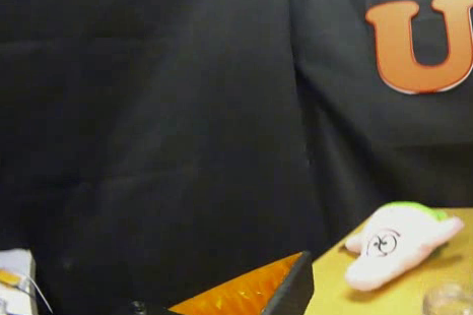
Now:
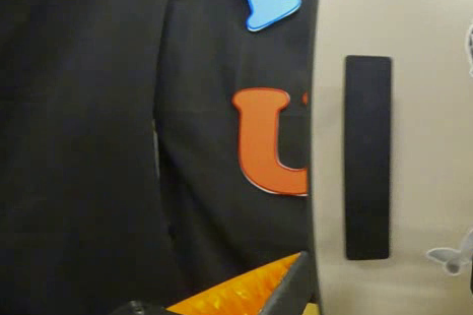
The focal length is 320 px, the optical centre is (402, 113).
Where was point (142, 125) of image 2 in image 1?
[278, 50]
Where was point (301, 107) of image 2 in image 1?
[431, 11]
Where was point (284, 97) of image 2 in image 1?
[414, 6]
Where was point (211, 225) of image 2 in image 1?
[351, 137]
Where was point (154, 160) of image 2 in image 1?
[292, 80]
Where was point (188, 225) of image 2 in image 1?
[325, 142]
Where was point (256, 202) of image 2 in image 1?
[397, 105]
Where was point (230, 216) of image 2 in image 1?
[372, 123]
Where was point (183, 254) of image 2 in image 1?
[318, 175]
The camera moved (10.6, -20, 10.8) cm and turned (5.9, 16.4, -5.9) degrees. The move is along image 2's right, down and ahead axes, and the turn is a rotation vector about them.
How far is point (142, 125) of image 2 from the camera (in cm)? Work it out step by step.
Same point in image 1: (278, 50)
Lens distortion: too large to triangulate
Depth by eye ≈ 61.2 cm
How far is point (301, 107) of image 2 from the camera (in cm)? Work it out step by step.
Same point in image 1: (431, 11)
Lens distortion: too large to triangulate
Depth by eye ≈ 72.7 cm
